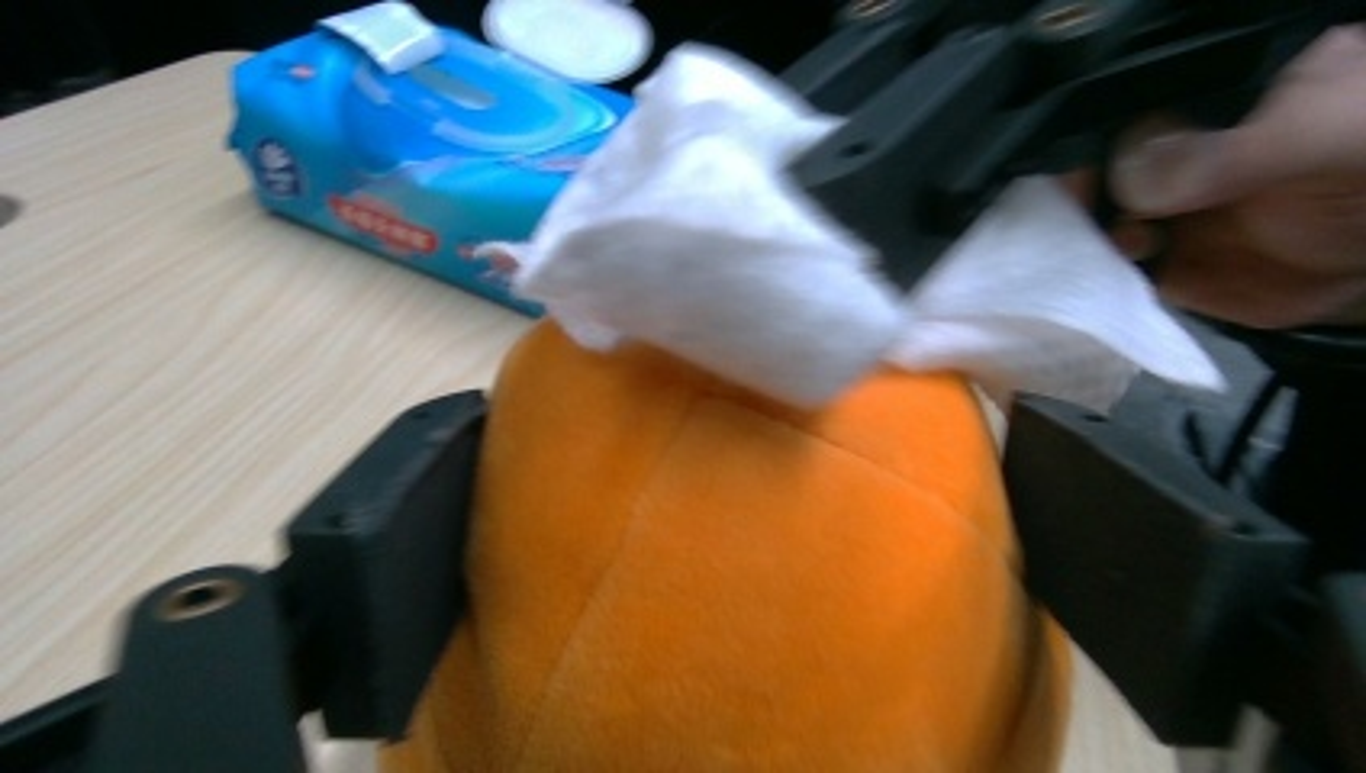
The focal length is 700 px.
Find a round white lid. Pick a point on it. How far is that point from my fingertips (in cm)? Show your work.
Where the fingertips would meet: at (742, 433), depth: about 11.4 cm
Round white lid: at (565, 33), depth: about 36.3 cm
Ahead = object depth - fingertip depth = 36.3 - 11.4 = 24.9 cm
Right of the fingertips: about -7.1 cm
Down from the fingertips: about -19.2 cm
Straight-line distance = sqrt(ahead^2 + right^2 + down^2) = sqrt(24.9^2 + (-7.1)^2 + (-19.2)^2) = 32.2 cm
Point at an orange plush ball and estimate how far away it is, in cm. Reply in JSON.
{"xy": [726, 642], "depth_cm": 6.6}
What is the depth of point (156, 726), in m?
0.048
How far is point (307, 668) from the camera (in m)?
0.064
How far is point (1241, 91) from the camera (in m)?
0.105
